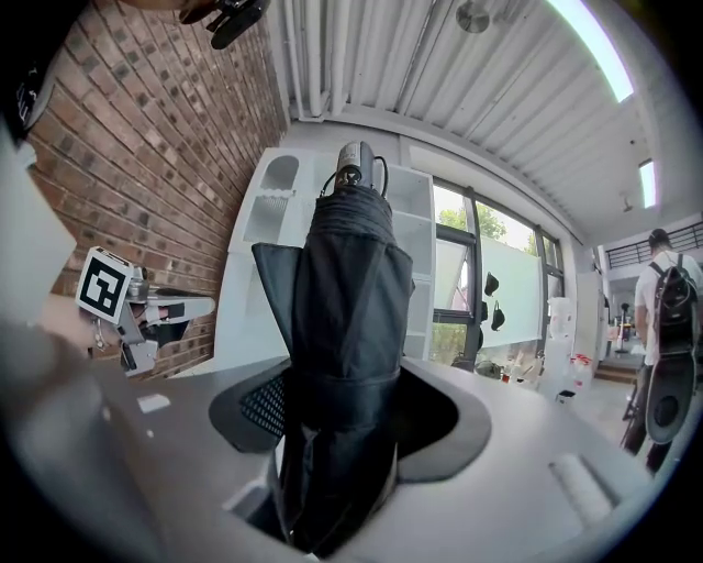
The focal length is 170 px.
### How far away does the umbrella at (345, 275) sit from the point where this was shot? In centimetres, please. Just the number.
7.8

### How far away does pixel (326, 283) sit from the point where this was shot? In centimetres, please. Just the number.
7.9

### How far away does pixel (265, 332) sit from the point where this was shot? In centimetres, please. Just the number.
86.5

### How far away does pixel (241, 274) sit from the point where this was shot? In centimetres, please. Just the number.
77.8

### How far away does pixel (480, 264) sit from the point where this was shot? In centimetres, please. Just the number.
139.0

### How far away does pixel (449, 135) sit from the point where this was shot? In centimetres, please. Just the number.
117.1

